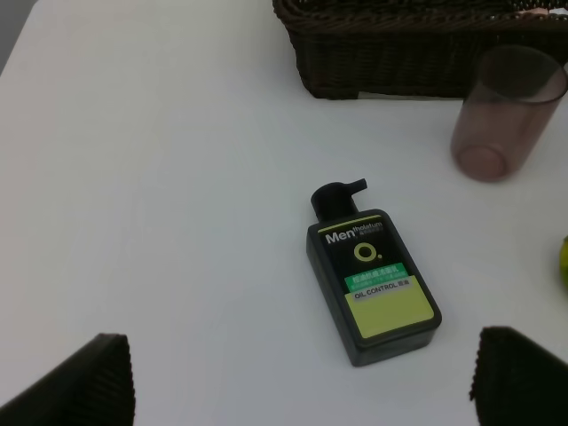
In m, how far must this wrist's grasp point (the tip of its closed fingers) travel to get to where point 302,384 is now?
0.264

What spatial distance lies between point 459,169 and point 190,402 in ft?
1.004

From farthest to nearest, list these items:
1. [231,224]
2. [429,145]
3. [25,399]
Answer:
1. [429,145]
2. [231,224]
3. [25,399]

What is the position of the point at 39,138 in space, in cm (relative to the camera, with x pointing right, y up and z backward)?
(-23.4, 7.3, -51.2)

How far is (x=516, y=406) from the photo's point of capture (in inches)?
4.06

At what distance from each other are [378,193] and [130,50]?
1.060 feet

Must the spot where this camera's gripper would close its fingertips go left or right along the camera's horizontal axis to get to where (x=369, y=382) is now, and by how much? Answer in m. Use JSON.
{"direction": "right", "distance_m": 0.053}

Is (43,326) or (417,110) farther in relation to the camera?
(417,110)

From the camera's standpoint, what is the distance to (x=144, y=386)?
1.217 ft

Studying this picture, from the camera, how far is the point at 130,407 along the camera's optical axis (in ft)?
0.397

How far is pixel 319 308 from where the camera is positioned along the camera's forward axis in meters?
0.408

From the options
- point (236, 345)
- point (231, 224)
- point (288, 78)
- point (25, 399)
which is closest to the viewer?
point (25, 399)

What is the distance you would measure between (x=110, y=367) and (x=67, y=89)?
0.510 meters

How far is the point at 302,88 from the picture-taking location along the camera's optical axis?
56.1 cm

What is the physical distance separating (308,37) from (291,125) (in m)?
0.088

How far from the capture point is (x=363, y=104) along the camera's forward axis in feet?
1.794

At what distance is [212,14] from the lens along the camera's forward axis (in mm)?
638

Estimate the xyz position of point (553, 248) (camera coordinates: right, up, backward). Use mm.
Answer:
(216, -27, -443)

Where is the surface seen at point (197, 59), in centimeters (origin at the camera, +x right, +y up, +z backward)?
(-9.9, 16.8, -58.7)

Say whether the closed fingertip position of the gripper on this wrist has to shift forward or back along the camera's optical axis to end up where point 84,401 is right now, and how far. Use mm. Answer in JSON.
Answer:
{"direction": "back", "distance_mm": 26}

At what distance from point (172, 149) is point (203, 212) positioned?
0.270ft

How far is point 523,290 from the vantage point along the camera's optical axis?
419 millimetres

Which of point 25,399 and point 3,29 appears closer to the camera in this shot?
point 25,399

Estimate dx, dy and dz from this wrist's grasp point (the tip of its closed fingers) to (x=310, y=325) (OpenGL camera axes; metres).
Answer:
(0.013, -0.052, -0.275)

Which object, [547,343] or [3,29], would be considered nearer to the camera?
[547,343]

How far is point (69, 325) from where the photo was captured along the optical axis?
397 mm

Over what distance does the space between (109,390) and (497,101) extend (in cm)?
36.9
